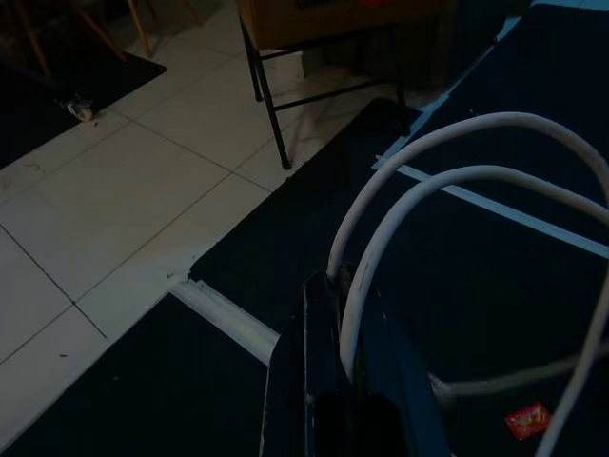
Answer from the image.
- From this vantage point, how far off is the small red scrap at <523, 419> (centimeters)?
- 63.5 cm
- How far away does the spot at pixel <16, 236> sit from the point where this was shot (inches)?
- 44.6 in
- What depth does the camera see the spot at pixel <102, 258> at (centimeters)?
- 104.6 cm
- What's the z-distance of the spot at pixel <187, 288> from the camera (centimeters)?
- 94.6 cm
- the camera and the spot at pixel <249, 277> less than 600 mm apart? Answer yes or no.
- no
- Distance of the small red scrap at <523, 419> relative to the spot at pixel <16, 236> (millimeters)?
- 1336 mm
